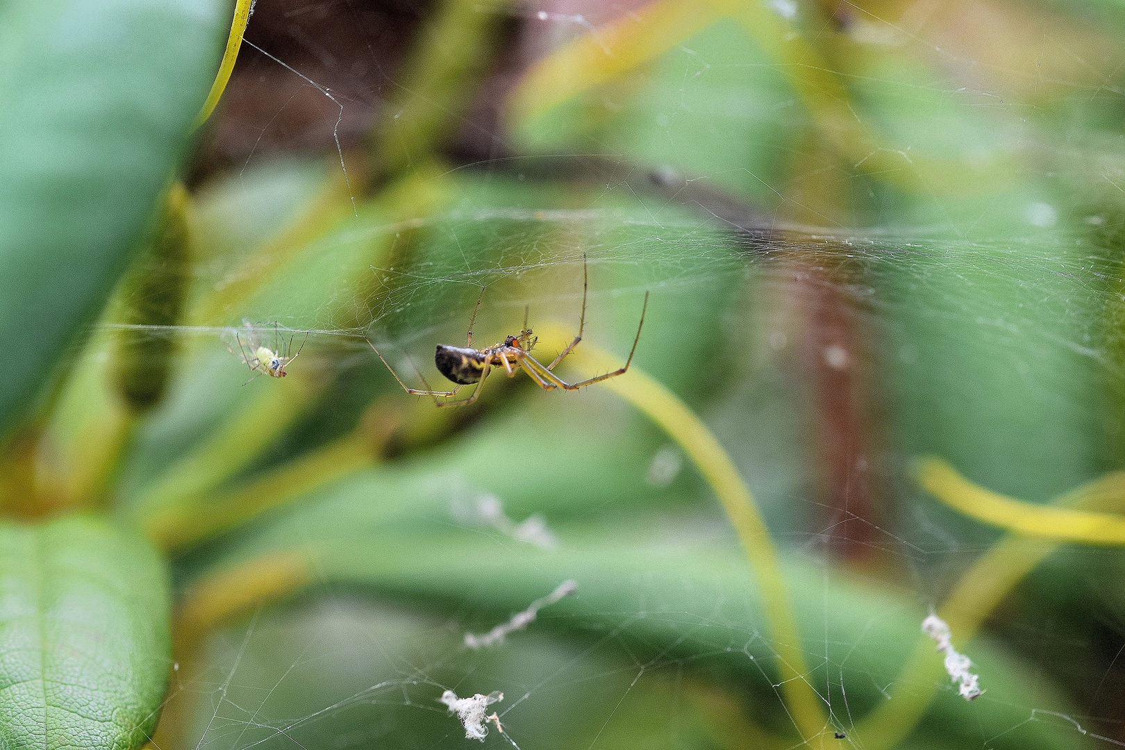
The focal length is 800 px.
A straight line from the white fluffy debris on web @ [520, 617] to the yellow stem @ [259, 494] would be 1.8 cm long.
